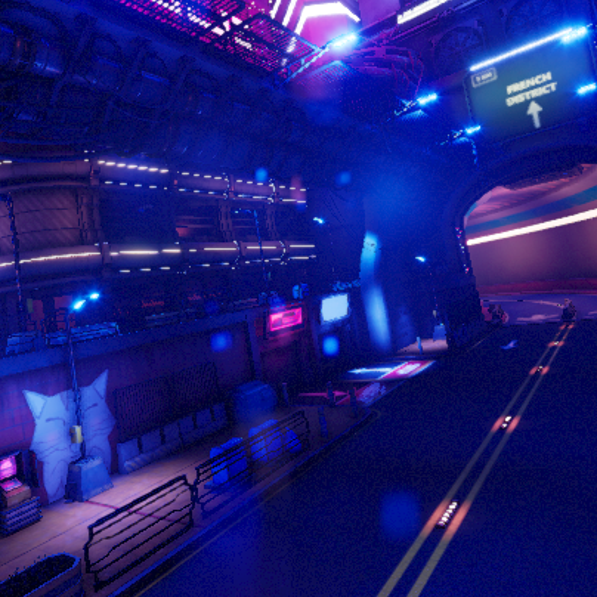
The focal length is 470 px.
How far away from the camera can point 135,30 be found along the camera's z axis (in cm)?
1094

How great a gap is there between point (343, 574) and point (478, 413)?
9.90 metres

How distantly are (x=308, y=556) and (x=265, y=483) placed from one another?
12.4 ft

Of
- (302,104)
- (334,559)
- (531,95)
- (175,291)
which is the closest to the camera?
(334,559)

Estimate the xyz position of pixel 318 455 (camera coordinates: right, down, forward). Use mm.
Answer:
(628, 4923, 15807)

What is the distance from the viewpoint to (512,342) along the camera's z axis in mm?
30200

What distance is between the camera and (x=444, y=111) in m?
33.7

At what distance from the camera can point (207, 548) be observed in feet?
37.3

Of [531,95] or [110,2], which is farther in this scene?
[531,95]

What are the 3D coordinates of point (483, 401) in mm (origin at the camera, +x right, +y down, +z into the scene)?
(7164, 3838, 18958)

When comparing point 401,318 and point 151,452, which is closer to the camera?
point 151,452

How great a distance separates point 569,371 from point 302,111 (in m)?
15.9

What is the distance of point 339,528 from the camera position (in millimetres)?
11300

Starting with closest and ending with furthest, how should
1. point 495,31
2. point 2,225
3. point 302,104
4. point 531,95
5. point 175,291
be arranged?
point 302,104
point 2,225
point 175,291
point 531,95
point 495,31

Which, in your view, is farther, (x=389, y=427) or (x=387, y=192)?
(x=387, y=192)

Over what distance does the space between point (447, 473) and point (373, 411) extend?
6.96m

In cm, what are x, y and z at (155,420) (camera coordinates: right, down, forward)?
(-548, 455, 1868)

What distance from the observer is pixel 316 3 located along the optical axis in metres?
37.7

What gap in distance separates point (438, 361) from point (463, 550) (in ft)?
62.5

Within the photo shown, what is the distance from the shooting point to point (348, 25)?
3758cm

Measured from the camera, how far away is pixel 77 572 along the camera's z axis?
9.41m

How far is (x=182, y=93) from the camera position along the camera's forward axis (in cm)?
1349

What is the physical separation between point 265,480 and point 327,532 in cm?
340
